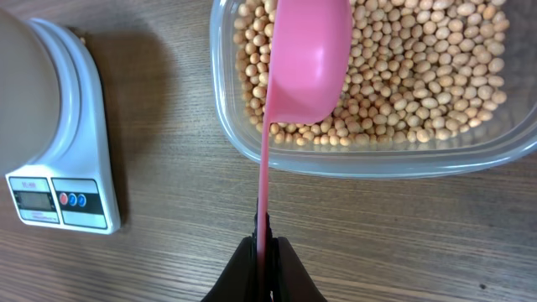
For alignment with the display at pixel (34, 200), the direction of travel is left.
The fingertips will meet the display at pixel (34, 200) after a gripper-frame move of 26 centimeters left, 11 centimeters down and 18 centimeters forward.
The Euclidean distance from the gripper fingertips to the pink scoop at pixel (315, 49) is 8 centimeters.
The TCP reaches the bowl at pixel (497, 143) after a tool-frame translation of 10 centimeters right, 3 centimeters up and 4 centimeters forward.
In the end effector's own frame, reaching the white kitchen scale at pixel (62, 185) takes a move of 21 centimeters left, 8 centimeters down and 17 centimeters forward.
